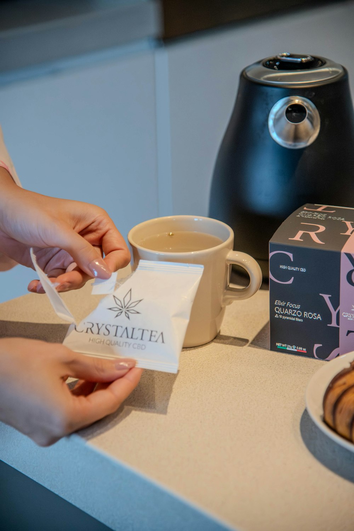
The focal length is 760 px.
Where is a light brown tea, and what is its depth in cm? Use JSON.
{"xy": [180, 241], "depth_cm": 63.2}
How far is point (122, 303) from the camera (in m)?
0.55
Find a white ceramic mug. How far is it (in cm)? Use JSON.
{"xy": [211, 272], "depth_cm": 58.1}
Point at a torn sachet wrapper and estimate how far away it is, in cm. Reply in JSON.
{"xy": [136, 315], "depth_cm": 53.8}
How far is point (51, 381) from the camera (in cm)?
50.7
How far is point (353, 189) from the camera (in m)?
0.66
